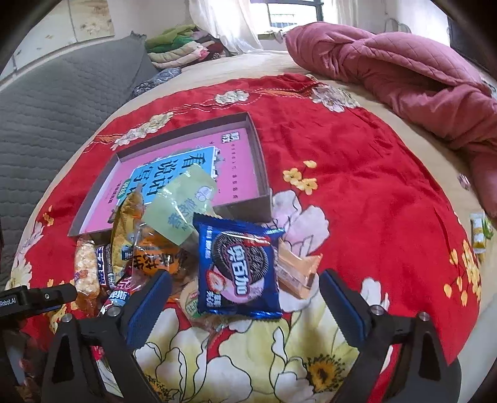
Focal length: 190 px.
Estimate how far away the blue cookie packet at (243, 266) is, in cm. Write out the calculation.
Physical size ≈ 5.2 cm
Edge pixels: (199, 265), (274, 267)
Size in the image = √((274 − 199)² + (267 − 265)²) = 75 px
Depth = focal length × physical size ÷ size in the image = 190 × 5.2 ÷ 75 = 13.2 cm
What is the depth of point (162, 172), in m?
0.283
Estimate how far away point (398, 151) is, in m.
0.231
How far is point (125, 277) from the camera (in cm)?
16.9
